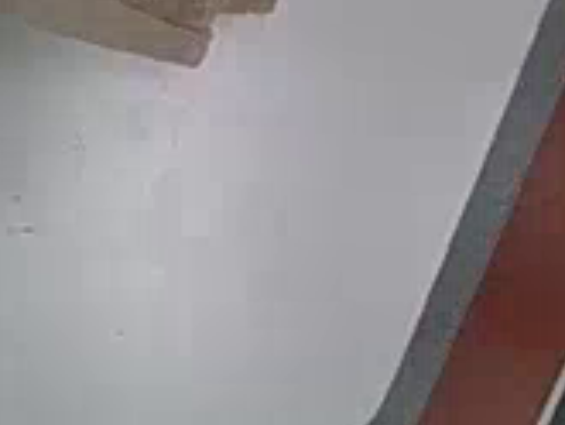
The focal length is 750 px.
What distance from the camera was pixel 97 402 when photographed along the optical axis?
333 millimetres

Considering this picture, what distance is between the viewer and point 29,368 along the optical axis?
0.302 meters

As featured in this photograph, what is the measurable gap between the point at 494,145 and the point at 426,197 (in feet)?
5.228

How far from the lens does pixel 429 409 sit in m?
2.321

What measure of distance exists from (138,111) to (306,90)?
8.4cm

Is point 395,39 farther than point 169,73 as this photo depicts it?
Yes

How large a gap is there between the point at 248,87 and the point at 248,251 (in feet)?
0.268

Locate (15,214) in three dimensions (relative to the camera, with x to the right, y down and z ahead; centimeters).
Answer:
(-9.7, 0.0, 26.9)

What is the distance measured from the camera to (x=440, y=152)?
411 mm

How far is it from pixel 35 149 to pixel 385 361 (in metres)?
0.276

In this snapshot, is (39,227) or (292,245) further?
(292,245)

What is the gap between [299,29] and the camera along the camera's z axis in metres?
0.315

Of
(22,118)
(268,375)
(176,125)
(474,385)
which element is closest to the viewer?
(22,118)

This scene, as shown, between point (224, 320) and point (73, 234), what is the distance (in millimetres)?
100

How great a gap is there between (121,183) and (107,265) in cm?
3.7

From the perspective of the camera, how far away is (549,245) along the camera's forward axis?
237.0cm

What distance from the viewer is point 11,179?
0.859 ft

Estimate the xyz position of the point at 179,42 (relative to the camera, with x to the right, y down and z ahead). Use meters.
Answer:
(-0.037, -0.062, 0.266)

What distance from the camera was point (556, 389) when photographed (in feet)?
9.467

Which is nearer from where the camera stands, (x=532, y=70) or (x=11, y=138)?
(x=11, y=138)

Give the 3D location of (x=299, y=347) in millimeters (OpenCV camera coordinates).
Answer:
(9, 72, 405)

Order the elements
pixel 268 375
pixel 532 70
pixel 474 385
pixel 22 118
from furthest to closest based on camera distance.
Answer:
pixel 474 385, pixel 532 70, pixel 268 375, pixel 22 118

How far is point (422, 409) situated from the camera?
228.8cm
